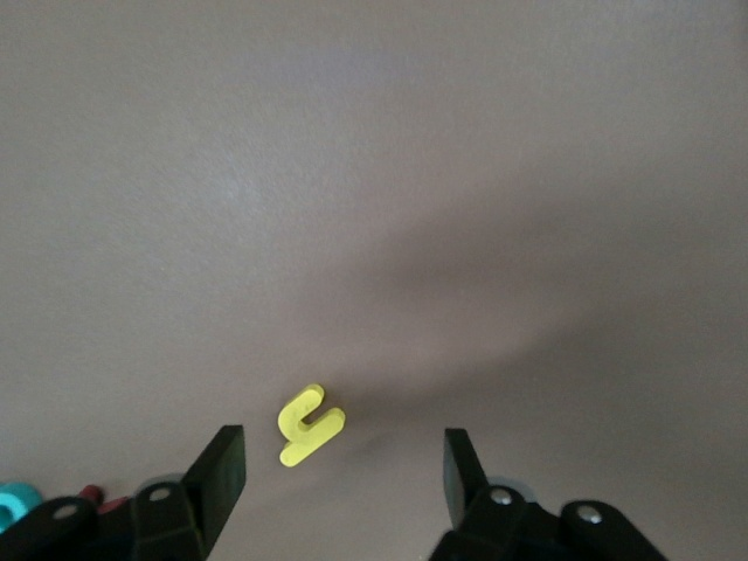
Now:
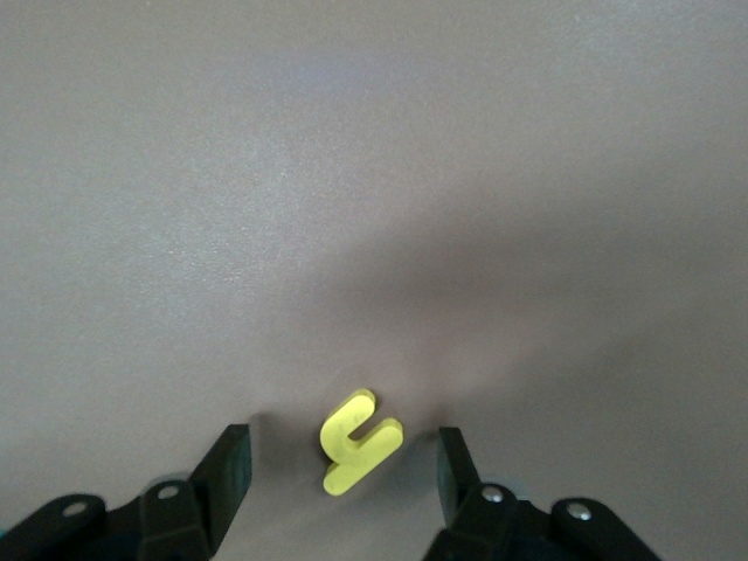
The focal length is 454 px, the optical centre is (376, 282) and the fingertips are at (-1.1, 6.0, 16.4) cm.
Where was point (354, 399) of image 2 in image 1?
[306, 392]
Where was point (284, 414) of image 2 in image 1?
[251, 401]
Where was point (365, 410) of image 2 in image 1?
[314, 401]
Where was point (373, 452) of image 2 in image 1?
[320, 434]
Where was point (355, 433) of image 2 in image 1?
[306, 418]
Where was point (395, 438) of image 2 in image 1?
[337, 424]
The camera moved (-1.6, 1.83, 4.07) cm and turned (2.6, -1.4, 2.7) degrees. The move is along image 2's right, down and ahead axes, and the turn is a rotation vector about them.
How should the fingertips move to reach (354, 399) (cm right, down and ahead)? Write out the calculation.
Match in image 1: (306, 392)
Lens distortion: small
Without the rotation = (306, 392) rotated by (-2.6, 1.4, -2.7) degrees = (322, 417)
Disparity in x = 322 - 354 = -32 px
Pixels from centre = 322 - 376 = -54 px
Depth = (focal length * move right - pixels from centre * move ahead) / disparity = (454 * (-1.6) - (-54) * 4.07) / (-32) = (-726.4 - (-219.78)) / (-32) = -506.62 / (-32) = 15.8 cm
Right of the camera = (x - centre x) * depth / focal length = (354 - 376) * 15.8 / 454 = -0.8 cm
Down from the camera = (y - centre y) * depth / focal length = (399 - 282) * 15.8 / 454 = 4.1 cm
From the fingertips = (right, down, depth) - fingertips = (-0.8, 4.1, 15.8) - (-1.1, 6.0, 16.4) = (0.3, -1.9, -0.6) cm
Between the fingers? no
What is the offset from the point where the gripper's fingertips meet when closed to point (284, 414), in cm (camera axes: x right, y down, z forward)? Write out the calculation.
Match in image 1: (251, 401)
Lens distortion: small, but the parallax is too slight for a reliable depth
Depth: about 16.4 cm
Right of the camera = (x - centre x) * depth / focal length = (284 - 376) * 16.4 / 454 = -3.3 cm
Down from the camera = (y - centre y) * depth / focal length = (414 - 282) * 16.4 / 454 = 4.8 cm
From the fingertips = (right, down, depth) - fingertips = (-3.3, 4.8, 16.4) - (-1.1, 6.0, 16.4) = (-2.2, -1.2, 0.0) cm
Between the fingers? maybe
